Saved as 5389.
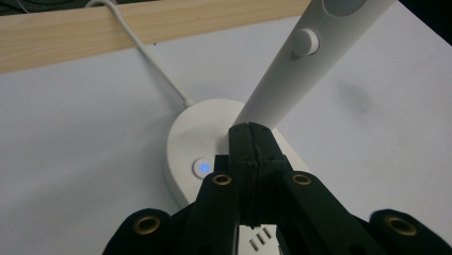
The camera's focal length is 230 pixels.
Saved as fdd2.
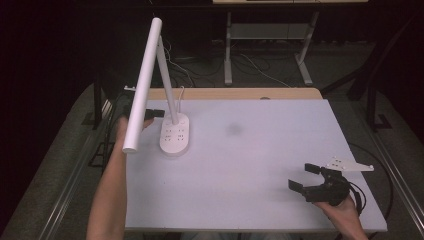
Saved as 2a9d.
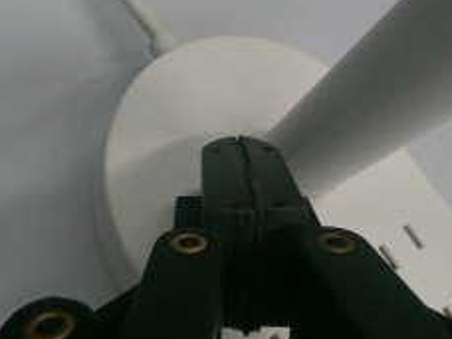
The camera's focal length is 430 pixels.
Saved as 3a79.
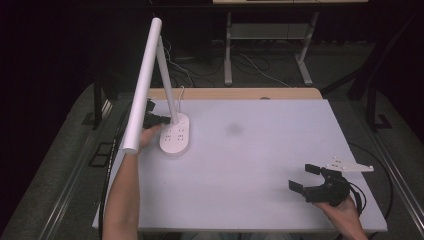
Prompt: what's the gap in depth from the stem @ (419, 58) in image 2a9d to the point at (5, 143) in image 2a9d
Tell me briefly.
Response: The point at (5, 143) in image 2a9d is 6 centimeters farther back.

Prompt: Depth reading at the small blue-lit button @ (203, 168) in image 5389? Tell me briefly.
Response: I'd estimate 16 centimeters.

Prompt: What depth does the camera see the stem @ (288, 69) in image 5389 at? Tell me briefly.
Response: The camera is 10 centimeters from the stem @ (288, 69) in image 5389.

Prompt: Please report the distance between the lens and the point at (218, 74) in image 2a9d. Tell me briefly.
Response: That's 13 centimeters.

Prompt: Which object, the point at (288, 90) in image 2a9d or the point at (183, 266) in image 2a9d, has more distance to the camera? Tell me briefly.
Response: That would be the point at (288, 90) in image 2a9d.

